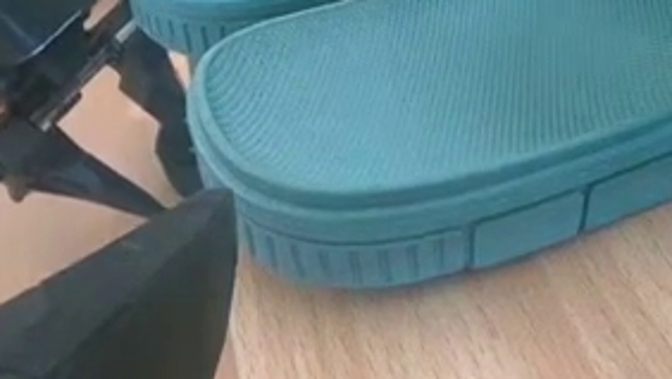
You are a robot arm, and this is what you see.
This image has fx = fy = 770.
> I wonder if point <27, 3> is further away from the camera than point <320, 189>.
yes
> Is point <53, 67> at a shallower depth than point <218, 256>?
no
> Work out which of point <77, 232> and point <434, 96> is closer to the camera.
point <434, 96>
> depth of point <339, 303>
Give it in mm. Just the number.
157
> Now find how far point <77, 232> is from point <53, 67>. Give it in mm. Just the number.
93
